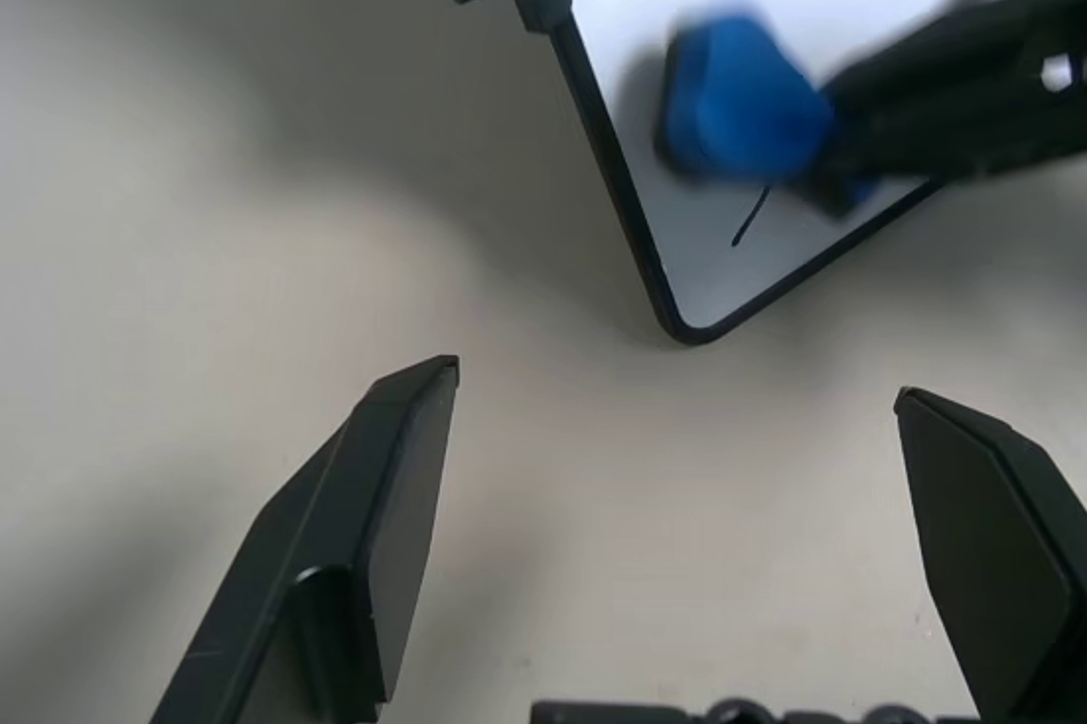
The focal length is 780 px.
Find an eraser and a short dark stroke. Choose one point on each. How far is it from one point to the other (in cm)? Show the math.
Eraser: pixel (742, 99), depth ≈ 17.7 cm
Short dark stroke: pixel (750, 223), depth ≈ 19.9 cm
Gap across the image ≈ 2.5 cm
Depth gap = 19.9 − 17.7 = 2.2 cm
Distance = √(gap across the image² + depth gap²) = √(2.5² + 2.2²) = 3.3 cm
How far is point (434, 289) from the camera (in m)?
0.206
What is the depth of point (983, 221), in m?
0.233
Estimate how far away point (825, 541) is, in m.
0.202
